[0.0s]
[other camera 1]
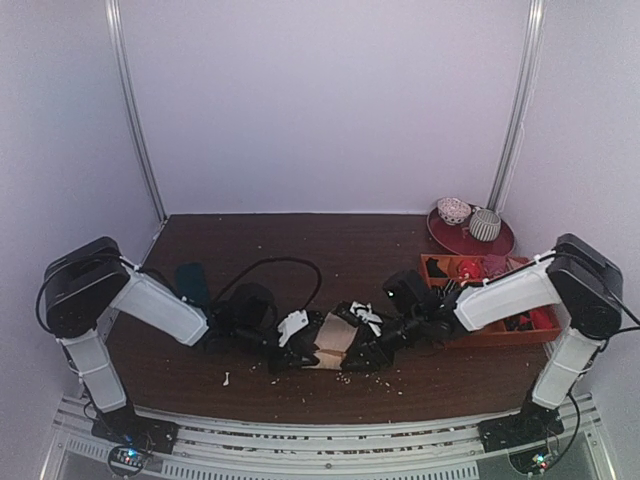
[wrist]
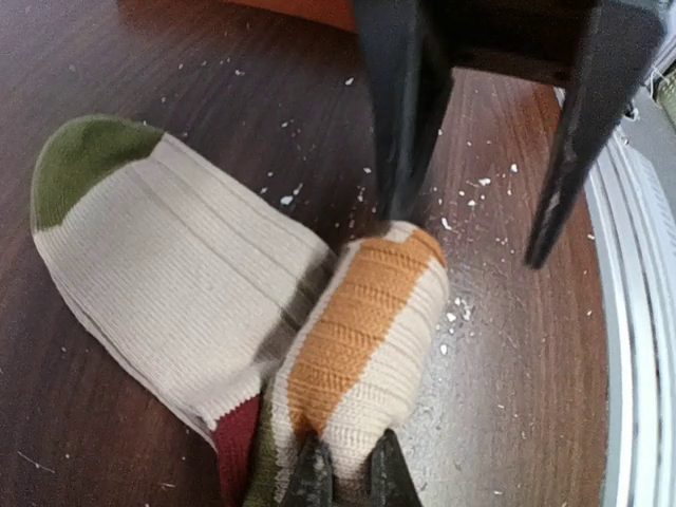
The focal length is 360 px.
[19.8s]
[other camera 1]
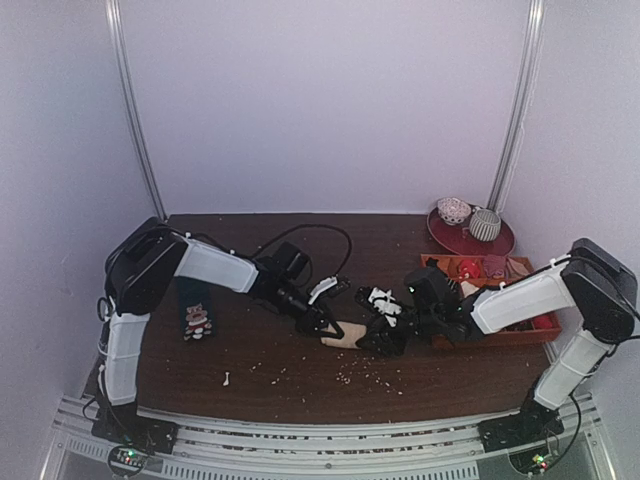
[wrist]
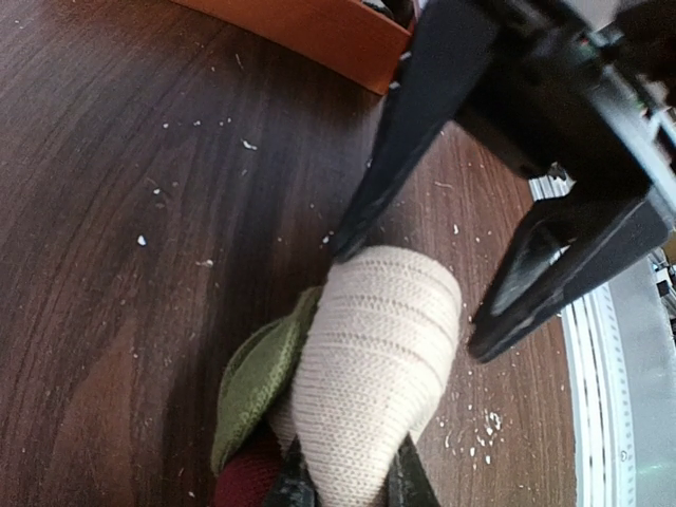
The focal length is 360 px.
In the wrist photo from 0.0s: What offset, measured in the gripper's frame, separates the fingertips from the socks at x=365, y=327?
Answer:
I'd say 0.003 m to the right, 0.036 m up and 0.008 m forward.
